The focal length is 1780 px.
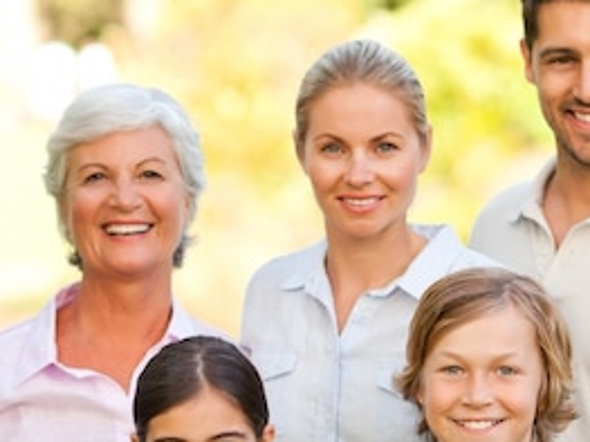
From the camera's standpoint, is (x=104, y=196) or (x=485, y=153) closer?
(x=104, y=196)

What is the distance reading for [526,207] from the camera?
12.0 ft

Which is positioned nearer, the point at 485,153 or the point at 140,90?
the point at 140,90

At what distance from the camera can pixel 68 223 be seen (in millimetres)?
3684

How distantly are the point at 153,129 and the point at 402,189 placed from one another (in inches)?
20.7

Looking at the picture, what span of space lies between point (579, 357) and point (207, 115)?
10177 mm

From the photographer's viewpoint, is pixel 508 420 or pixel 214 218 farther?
pixel 214 218

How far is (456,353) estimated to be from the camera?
3.19 m

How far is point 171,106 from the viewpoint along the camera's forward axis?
368 cm

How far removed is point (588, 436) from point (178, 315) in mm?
895

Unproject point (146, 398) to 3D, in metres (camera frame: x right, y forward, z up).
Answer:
(-0.28, 3.31, -0.33)

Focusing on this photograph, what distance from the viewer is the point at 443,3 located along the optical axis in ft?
42.4

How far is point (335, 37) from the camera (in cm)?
1369

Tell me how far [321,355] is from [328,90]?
521 mm

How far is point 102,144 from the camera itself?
142 inches

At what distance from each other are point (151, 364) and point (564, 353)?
770mm

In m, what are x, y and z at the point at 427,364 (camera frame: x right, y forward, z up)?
(0.24, 3.23, -0.26)

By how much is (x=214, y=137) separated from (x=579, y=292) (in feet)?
32.7

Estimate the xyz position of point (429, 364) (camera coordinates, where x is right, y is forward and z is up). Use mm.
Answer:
(244, 3220, -260)

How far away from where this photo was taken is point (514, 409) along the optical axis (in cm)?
317

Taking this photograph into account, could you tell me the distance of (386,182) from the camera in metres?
3.48
